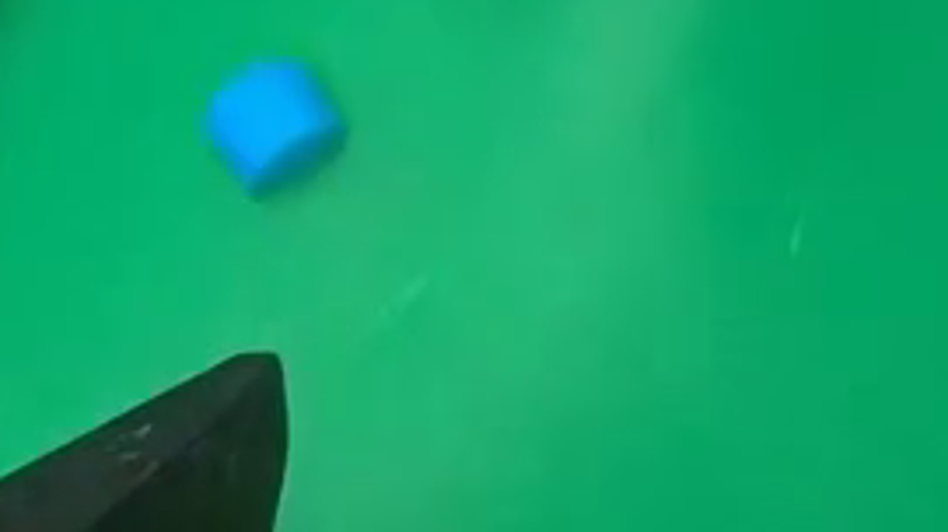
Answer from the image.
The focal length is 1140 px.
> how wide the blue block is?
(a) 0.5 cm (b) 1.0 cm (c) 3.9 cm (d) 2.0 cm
c
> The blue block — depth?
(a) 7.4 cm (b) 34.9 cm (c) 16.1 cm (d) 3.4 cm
b
